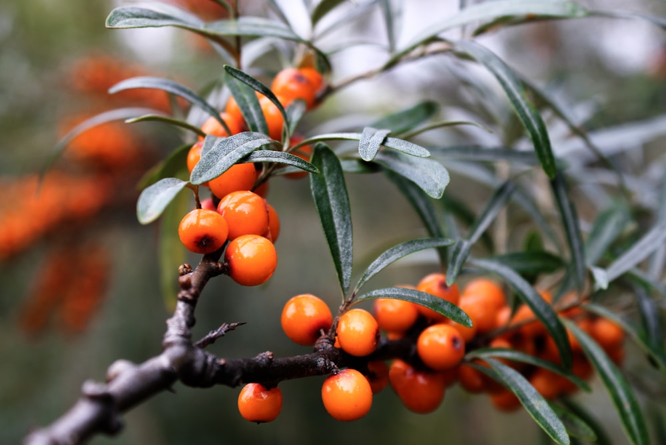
<question>Quick check: width of the berry cluster near x=433, y=347?
A. 0.003 m
B. 0.010 m
C. 0.005 m
D. 0.020 m</question>
<answer>D</answer>
<question>How far off is the berry cluster near x=433, y=347 from the narrow lanceolate leaf near x=333, y=209?
A. 0.025 m
B. 0.042 m
C. 0.070 m</question>
<answer>A</answer>
